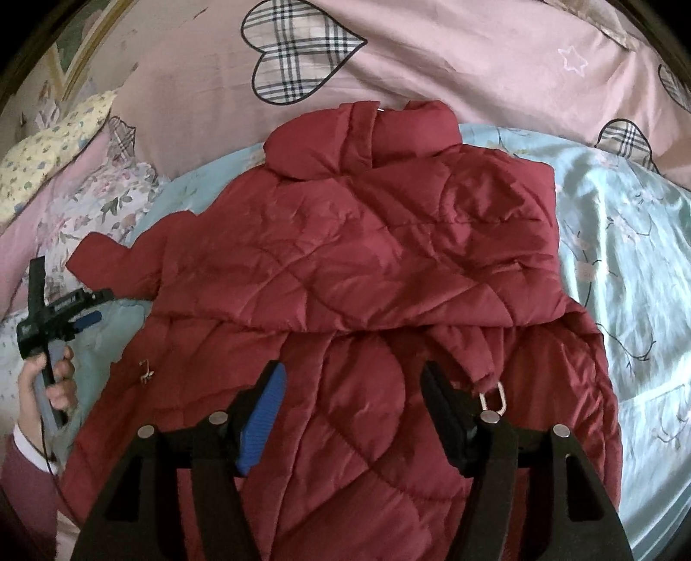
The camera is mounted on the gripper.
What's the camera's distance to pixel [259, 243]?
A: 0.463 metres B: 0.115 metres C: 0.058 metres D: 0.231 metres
D
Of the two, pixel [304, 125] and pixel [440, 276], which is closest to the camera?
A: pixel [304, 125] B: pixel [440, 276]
B
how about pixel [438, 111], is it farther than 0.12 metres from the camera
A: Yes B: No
A
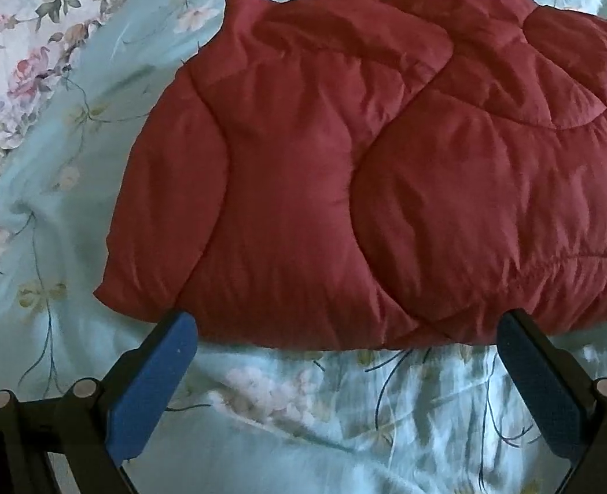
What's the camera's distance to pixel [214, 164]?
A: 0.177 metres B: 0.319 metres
A
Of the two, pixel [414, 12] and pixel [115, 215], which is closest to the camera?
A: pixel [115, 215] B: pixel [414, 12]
A
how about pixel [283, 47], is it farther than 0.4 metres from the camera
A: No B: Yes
A
